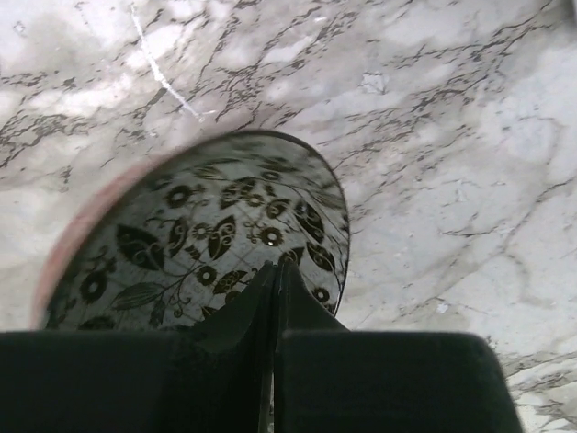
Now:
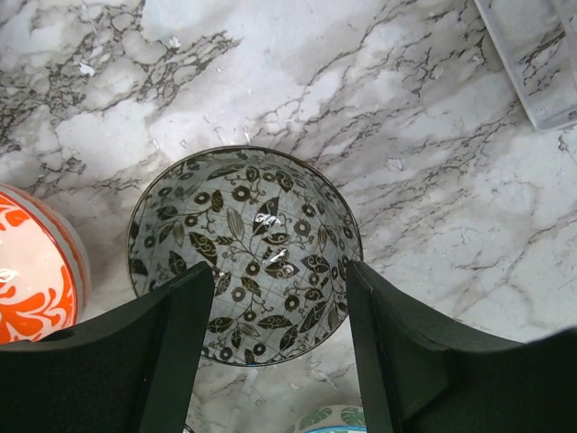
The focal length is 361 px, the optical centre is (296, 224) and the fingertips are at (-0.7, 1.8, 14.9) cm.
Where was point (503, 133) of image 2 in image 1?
[530, 42]
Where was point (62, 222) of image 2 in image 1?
out of view
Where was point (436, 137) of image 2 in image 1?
[437, 43]
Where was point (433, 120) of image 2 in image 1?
[434, 14]
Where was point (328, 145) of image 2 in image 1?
[273, 47]
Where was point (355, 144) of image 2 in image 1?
[315, 47]
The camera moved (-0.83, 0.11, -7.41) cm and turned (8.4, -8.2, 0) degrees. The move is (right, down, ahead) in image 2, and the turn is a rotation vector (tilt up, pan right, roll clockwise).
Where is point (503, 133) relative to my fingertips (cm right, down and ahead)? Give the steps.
In image 1: (530, 42)
Lens distortion: small
With the camera's turn undone = (530, 42) rotated by (-8.4, 8.2, 0) degrees = (593, 89)
Parallax in x = 593 - 503 = 90 px
Pixels from centre = 593 - 296 = 297 px
Depth = (focal length * move right - pixels from centre * move ahead) / parallax = (361 * (-0.83) - 297 * (-7.41)) / 90 = (-299.63 - (-2200.77)) / 90 = 1901.14 / 90 = 21.1 cm
Right of the camera = (x - centre x) * depth / focal length = (503 - 296) * 21.1 / 361 = 12.1 cm
Down from the camera = (y - centre y) * depth / focal length = (133 - 224) * 21.1 / 361 = -5.3 cm
From the fingertips = (right, down, depth) - fingertips = (12.1, -5.3, 21.1) - (-0.7, 1.8, 14.9) = (12.8, -7.1, 6.2) cm
Between the fingers? no
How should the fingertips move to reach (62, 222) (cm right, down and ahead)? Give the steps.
In image 1: out of view, so can't triangulate
Depth ~ 19.9 cm
Right of the camera ~ -13.1 cm
Down from the camera ~ -0.1 cm
From the fingertips = (right, down, depth) - fingertips = (-13.1, -0.1, 19.9) - (-0.7, 1.8, 14.9) = (-12.4, -1.9, 5.0) cm
Between the fingers? no
